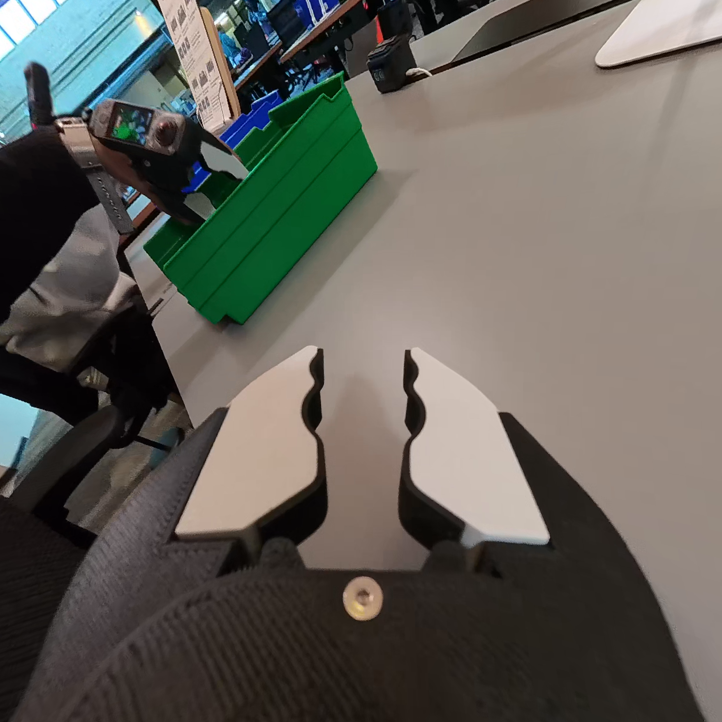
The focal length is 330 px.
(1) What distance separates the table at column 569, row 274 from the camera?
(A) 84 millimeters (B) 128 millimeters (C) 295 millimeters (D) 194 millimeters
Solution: D
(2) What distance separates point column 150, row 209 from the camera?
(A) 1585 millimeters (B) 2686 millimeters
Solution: A
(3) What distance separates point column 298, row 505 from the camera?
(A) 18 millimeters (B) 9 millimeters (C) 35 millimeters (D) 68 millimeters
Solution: D
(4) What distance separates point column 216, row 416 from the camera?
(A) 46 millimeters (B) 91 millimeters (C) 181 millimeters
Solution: B
